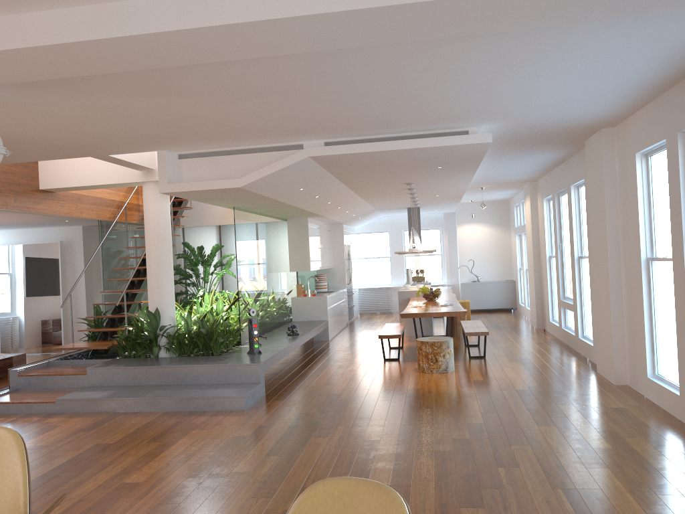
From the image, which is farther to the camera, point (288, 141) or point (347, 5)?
point (288, 141)

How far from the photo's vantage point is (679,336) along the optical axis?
15.8 ft

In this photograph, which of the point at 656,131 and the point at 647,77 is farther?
the point at 656,131

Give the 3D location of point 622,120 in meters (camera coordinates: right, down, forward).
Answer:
(2.79, -1.35, 5.90)

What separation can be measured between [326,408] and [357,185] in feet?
12.0

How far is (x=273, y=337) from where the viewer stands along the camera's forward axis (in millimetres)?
8753

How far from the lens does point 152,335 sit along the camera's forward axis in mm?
7279

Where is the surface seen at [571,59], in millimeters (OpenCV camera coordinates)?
(1498, -1293, 3879)

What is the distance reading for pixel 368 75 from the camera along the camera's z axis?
4.00 meters

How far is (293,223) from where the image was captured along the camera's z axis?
1095 cm

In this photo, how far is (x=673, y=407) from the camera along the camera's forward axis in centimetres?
505

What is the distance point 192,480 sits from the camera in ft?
13.5

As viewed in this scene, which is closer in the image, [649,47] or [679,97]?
[649,47]

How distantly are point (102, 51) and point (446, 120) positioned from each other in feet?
10.6

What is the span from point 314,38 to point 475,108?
2.38 m

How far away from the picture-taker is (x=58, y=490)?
13.3 feet

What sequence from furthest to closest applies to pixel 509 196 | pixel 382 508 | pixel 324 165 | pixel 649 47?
pixel 509 196 → pixel 324 165 → pixel 649 47 → pixel 382 508

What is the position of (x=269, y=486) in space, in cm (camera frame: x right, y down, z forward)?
(-48, 152, 392)

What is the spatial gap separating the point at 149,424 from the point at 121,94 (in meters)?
3.14

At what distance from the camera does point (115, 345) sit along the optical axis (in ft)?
25.1

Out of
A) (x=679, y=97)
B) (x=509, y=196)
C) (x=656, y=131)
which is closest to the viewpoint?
(x=679, y=97)

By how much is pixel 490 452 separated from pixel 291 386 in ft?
10.3

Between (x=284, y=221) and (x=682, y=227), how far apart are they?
721 cm
